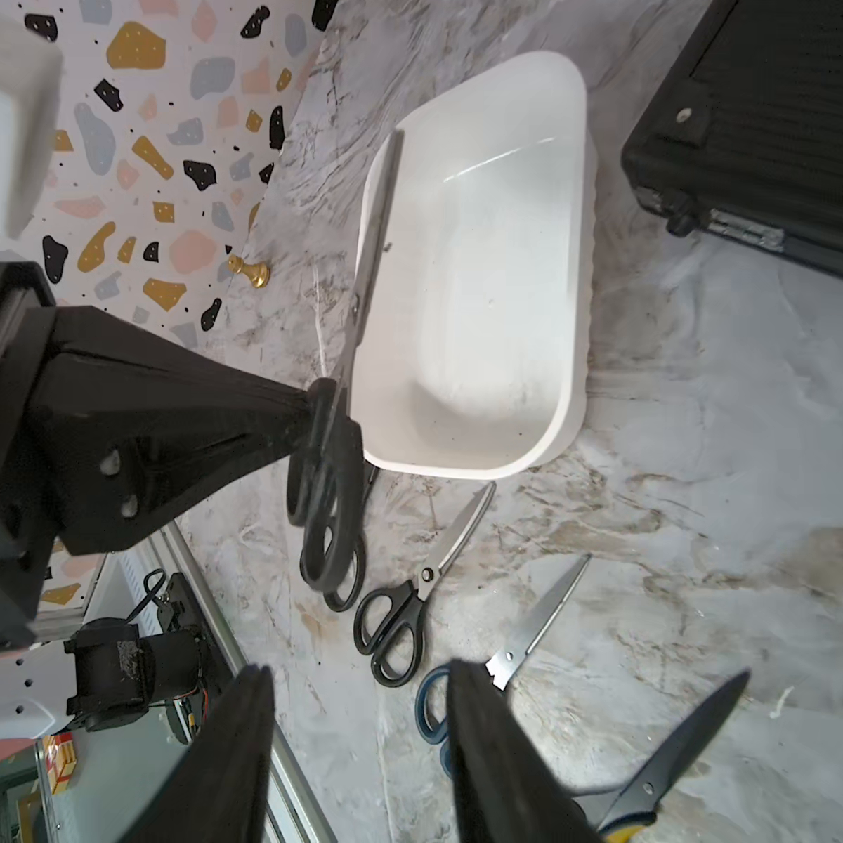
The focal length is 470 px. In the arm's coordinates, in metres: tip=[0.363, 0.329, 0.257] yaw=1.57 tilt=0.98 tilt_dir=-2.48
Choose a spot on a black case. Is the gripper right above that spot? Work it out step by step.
Black case: pixel (837, 135)
Where the gripper would land: (650, 601)
Gap right in the image ~ 0.104 m
Gap up in the image ~ 0.178 m
Image right, in the arm's axes = (cos(yaw), sin(yaw)) = (cos(1.57), sin(1.57)) = (0.001, 1.000)
Image up, in the arm's axes = (-sin(yaw), cos(yaw)) = (-1.000, 0.001)
Move = gap right * image right + gap up * image up = 0.104 * (0.001, 1.000) + 0.178 * (-1.000, 0.001) = (-0.178, 0.104) m
Target = tip + move = (0.363, 0.329) + (-0.178, 0.104) = (0.185, 0.433) m
Distance to move = sqrt((-0.178)**2 + 0.104**2) = 0.206 m
Lined up (within 0.02 m)? 0.206 >= 0.02, so no
